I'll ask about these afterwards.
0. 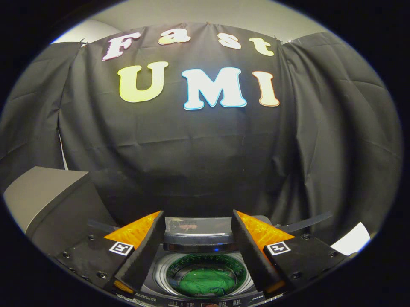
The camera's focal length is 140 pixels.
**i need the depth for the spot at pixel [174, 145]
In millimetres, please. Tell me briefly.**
Around 791 mm.

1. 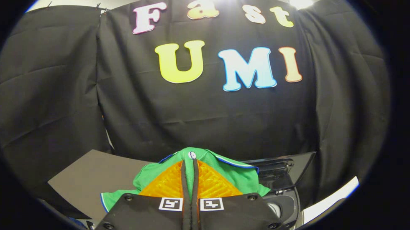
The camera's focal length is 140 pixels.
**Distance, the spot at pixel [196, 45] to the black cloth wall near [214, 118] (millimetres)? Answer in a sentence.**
It's about 587 mm.

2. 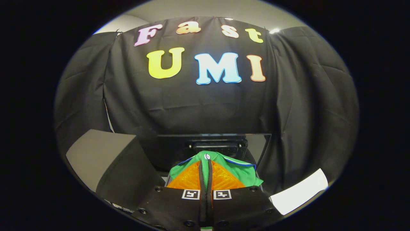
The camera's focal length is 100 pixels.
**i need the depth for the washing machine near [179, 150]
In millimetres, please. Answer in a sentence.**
It's about 321 mm away.

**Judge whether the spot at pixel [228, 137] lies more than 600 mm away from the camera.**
No.

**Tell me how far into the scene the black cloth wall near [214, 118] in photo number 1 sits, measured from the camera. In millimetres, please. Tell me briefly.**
Approximately 921 mm.

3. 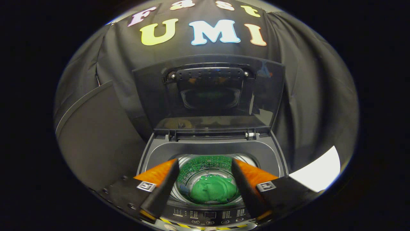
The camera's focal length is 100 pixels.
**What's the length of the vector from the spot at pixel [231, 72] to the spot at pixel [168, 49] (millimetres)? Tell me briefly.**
Roughly 707 mm.

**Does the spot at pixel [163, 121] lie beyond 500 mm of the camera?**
No.

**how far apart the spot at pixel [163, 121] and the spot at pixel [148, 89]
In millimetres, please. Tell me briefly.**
Roughly 112 mm.

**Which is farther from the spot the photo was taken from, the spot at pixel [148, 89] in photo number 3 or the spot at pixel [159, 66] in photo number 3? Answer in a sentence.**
The spot at pixel [148, 89] in photo number 3 is deeper.

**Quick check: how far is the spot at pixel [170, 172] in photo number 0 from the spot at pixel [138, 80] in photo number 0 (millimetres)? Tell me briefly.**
Somewhere around 699 mm.

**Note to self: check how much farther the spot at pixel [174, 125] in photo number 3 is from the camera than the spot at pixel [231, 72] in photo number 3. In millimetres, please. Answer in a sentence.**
The gap is 112 mm.

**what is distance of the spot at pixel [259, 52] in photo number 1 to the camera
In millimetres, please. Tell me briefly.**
Maybe 795 mm.

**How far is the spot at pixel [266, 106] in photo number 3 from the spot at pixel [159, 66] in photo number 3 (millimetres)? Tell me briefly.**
274 mm

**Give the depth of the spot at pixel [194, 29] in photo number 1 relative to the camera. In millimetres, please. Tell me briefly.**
782 mm or so.

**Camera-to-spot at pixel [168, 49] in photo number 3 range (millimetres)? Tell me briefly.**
Somewhere near 562 mm.

